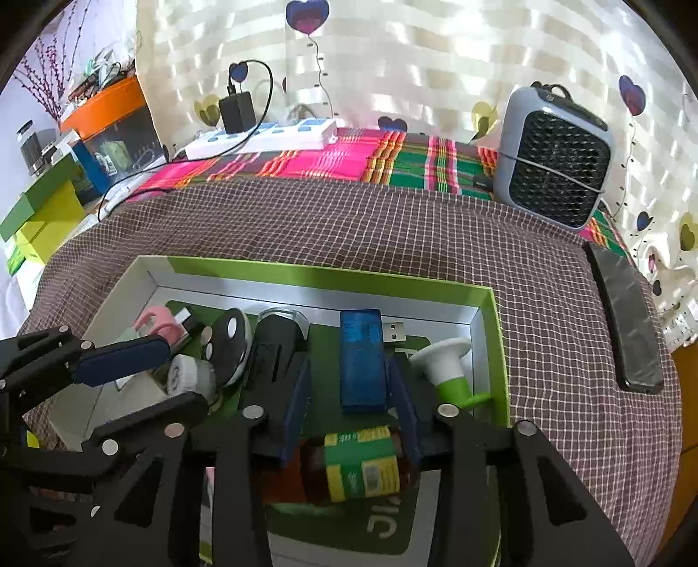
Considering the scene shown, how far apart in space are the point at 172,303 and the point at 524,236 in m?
0.30

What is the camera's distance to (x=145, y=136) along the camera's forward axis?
367 millimetres

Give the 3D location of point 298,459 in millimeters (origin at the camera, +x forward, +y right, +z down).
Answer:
(82, -18, 60)

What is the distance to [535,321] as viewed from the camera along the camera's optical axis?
0.15 metres

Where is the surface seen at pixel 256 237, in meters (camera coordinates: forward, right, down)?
(0.205, -0.074, -0.045)

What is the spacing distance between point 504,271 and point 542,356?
0.237 ft

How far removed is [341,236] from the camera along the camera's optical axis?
0.21 meters

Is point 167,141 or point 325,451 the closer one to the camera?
point 325,451

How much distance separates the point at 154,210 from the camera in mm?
239

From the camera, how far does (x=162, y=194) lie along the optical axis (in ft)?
0.80

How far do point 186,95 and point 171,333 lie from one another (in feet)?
1.70

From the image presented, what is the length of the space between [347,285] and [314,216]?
0.10 meters

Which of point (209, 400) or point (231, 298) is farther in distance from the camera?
point (231, 298)

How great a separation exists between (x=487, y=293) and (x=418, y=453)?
90 millimetres

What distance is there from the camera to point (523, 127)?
0.512ft

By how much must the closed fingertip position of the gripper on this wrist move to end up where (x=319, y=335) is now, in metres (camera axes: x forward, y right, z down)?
(0.020, -0.017, -0.013)

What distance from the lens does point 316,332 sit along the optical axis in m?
0.15

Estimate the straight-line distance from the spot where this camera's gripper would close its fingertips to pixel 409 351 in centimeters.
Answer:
3.4

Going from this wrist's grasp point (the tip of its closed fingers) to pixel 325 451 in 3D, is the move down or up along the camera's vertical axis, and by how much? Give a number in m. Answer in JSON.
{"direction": "down", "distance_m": 0.020}

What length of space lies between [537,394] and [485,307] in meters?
0.07

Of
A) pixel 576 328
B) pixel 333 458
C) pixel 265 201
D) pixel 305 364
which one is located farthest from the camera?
pixel 265 201

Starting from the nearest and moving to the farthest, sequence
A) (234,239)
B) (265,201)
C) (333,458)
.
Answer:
(333,458)
(234,239)
(265,201)

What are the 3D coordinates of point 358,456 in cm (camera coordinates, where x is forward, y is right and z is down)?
(8.2, 0.4, 5.8)

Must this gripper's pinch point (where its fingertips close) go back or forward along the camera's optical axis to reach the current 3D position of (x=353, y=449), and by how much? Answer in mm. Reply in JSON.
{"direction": "back", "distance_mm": 46}

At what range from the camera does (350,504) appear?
3.66 inches

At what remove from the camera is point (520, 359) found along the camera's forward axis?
13.4 centimetres

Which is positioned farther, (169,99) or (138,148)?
(138,148)
